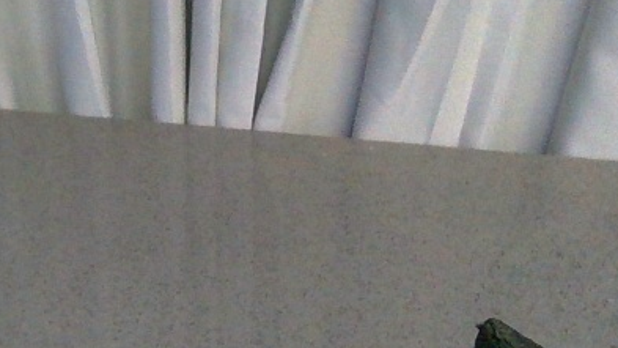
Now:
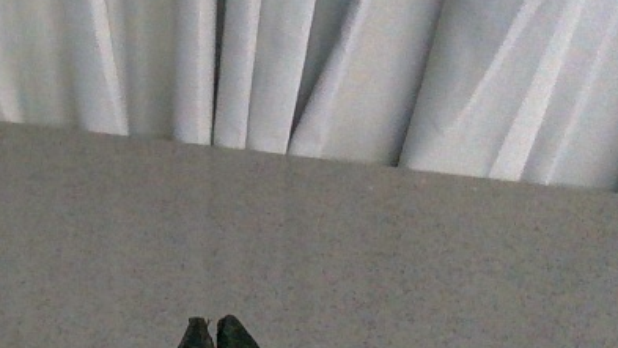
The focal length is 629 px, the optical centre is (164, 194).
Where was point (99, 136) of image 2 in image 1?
[85, 118]
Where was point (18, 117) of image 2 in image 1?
[11, 105]
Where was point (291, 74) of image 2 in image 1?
[251, 54]
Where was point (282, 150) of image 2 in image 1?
[247, 126]
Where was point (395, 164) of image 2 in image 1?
[348, 135]
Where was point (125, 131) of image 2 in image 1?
[107, 114]
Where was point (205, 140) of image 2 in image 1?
[179, 120]
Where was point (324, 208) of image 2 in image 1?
[283, 171]
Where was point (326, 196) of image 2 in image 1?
[285, 161]
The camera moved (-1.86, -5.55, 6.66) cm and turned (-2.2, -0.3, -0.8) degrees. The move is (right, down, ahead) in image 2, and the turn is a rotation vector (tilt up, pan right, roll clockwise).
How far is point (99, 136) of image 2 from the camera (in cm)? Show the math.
Match in image 1: (85, 118)
Lens distortion: small
With the camera's turn undone = (85, 118) rotated by (2.2, 0.3, 0.8) degrees = (89, 92)
Parallax in y = 92 - 136 = -44 px
Pixels from centre = 92 - 194 = -102 px
Depth = (focal length × move down - pixels from centre × move ahead) / parallax = (629 × (-5.55) - (-102) × 6.66) / (-44) = (-3490.95 - (-679.32)) / (-44) = -2811.63 / (-44) = 63.9 cm
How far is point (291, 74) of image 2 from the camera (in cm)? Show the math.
Match in image 1: (251, 54)
Lens distortion: small
With the camera's turn undone = (251, 54) rotated by (2.2, 0.3, 0.8) degrees = (257, 30)
Parallax in y = 30 - 74 = -44 px
Pixels from centre = 30 - 194 = -164 px
Depth = (focal length × move down - pixels from centre × move ahead) / parallax = (629 × (-5.55) - (-164) × 6.66) / (-44) = (-3490.95 - (-1092.24)) / (-44) = -2398.71 / (-44) = 54.5 cm
